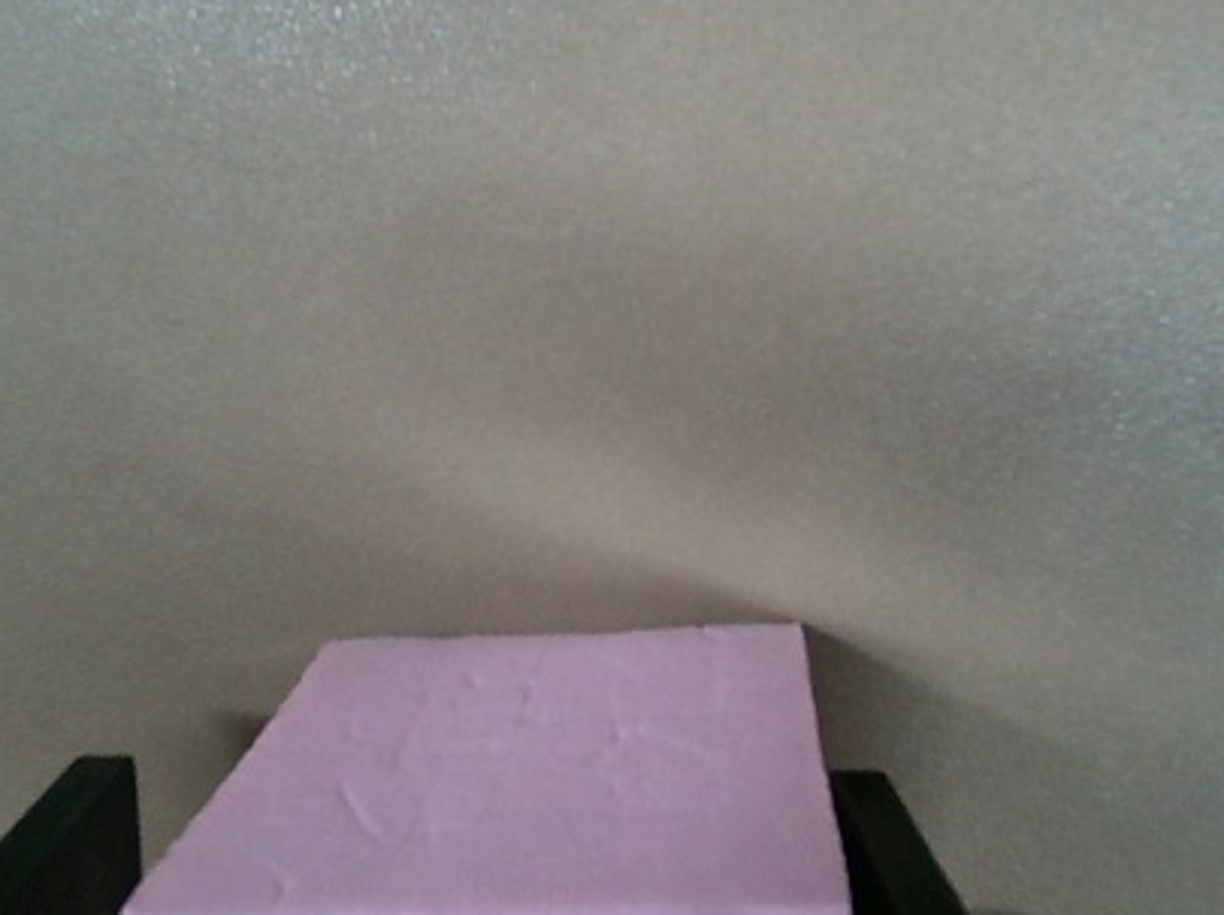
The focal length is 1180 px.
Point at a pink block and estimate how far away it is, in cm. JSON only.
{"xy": [518, 868], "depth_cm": 10.8}
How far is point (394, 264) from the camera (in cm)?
14.9
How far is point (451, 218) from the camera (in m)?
0.147
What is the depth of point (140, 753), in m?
0.167
